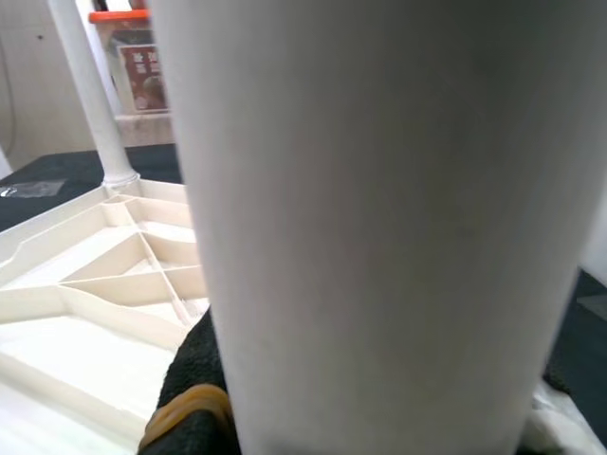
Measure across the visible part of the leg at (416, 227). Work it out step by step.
Actual size ≈ 5.8 cm
Endpoints: (194, 227), (590, 227)
Size in the image = 590 - 194 = 396 px
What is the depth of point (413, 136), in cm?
4.4
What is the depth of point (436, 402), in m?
0.059
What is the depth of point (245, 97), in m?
0.048
